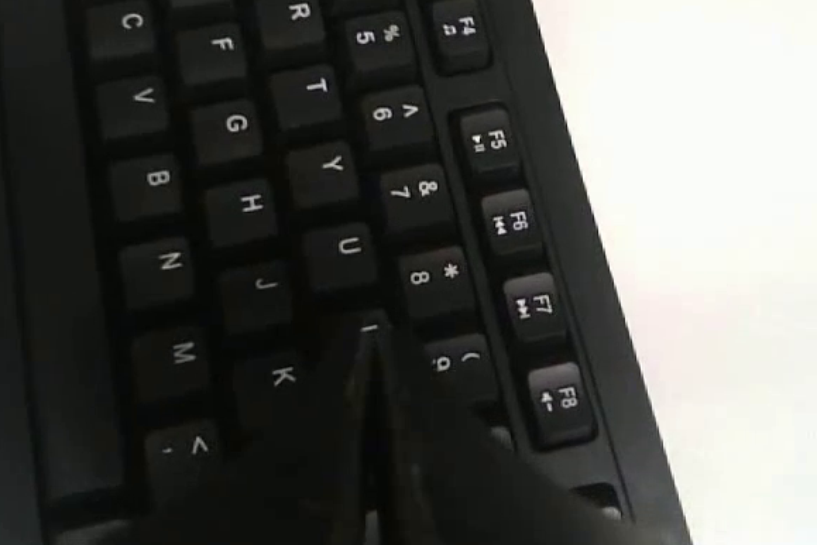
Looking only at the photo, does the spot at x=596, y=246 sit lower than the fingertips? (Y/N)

N

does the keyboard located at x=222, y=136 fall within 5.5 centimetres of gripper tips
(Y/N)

N

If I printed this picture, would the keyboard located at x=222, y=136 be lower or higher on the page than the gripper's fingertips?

higher

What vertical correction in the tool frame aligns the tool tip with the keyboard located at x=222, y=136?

up 3.7 centimetres

